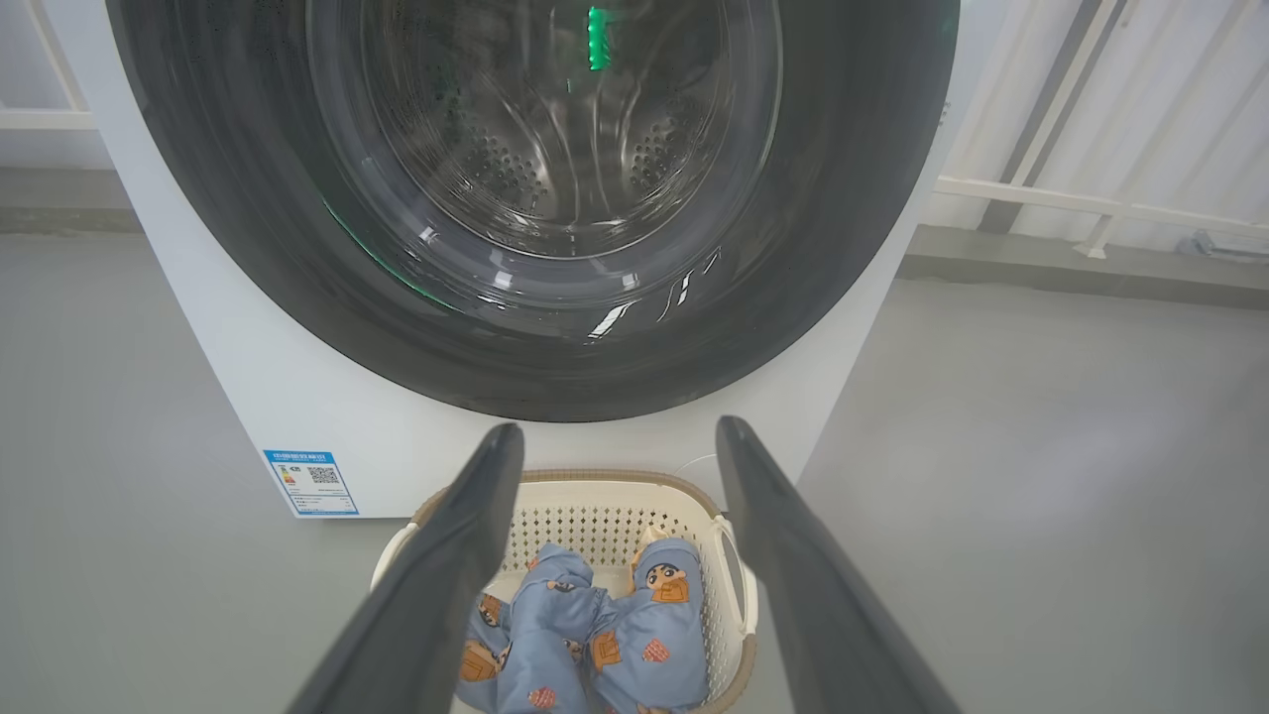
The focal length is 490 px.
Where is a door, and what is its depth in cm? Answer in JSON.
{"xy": [556, 377], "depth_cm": 40.3}
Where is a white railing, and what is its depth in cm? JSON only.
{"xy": [1091, 207], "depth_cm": 119.7}
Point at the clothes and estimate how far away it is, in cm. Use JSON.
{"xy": [634, 635], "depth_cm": 41.7}
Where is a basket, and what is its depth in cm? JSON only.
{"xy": [594, 481], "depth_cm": 49.3}
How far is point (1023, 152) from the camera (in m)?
1.20
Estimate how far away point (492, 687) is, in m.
0.41
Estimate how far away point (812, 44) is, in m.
0.29
